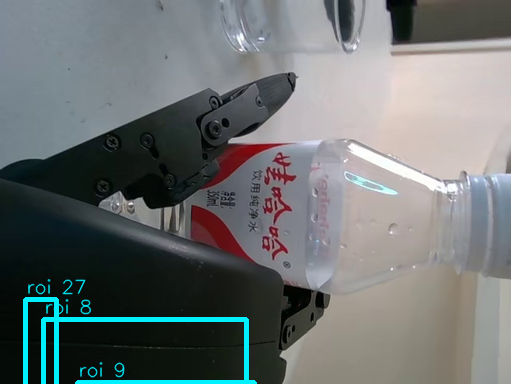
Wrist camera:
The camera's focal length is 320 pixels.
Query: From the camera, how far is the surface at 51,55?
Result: 0.127 metres.
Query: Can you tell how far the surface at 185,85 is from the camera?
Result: 0.195 metres.
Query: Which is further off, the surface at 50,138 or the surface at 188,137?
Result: The surface at 50,138.
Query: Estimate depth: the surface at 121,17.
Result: 0.150 metres.
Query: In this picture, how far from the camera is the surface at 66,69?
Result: 0.133 metres.
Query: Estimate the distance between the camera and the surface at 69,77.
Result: 0.135 metres.
